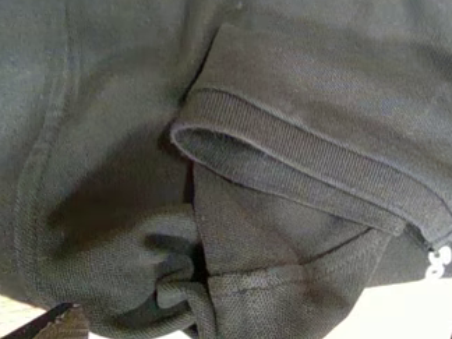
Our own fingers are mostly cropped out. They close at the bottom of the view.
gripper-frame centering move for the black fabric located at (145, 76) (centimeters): 5.3 to the left; 2.4 up
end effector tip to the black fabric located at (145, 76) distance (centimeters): 13.1
